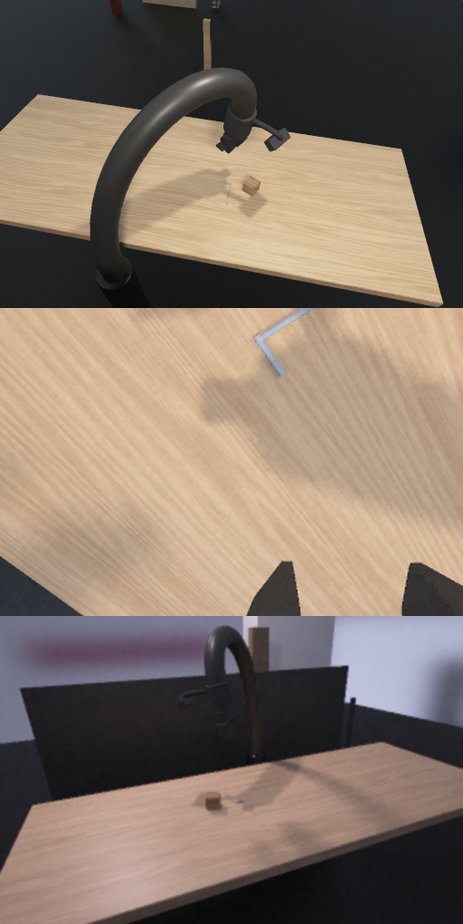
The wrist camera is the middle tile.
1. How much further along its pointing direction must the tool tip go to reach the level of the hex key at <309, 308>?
190 mm.
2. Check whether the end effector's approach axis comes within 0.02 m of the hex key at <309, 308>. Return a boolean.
False
